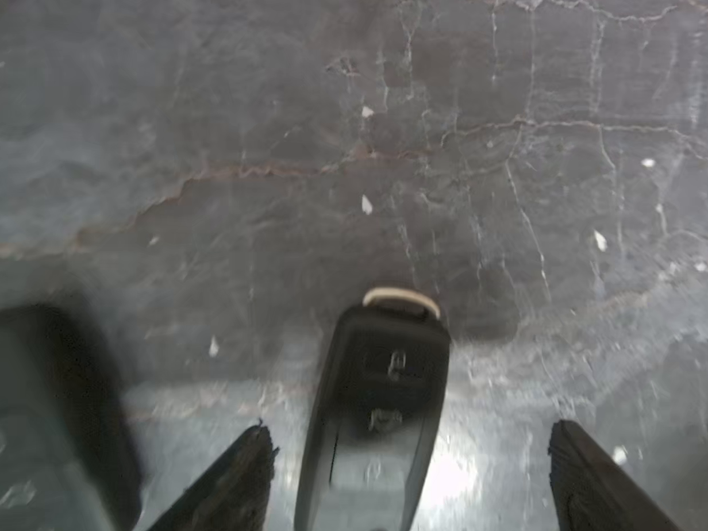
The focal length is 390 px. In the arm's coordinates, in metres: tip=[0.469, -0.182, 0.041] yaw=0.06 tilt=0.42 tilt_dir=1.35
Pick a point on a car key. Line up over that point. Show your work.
Car key: pixel (374, 427)
Going straight down, the gripper lands at: (408, 435)
Error right in the image ≈ -0.009 m
Error up in the image ≈ 0.003 m
Image right, in the arm's axes = (cos(yaw), sin(yaw)) = (cos(0.06), sin(0.06)) = (0.998, 0.060)
Image up, in the arm's axes = (-sin(yaw), cos(yaw)) = (-0.060, 0.998)
Move = error right * image right + error up * image up = -0.009 * (0.998, 0.060) + 0.003 * (-0.060, 0.998) = (-0.009, 0.002) m
Target = tip + move = (0.469, -0.182) + (-0.009, 0.002) = (0.460, -0.180) m
Distance to move = sqrt((-0.009)^2 + 0.002^2) = 0.009 m
Lined up before moving (within 0.02 m)? 0.009 < 0.02, so yes
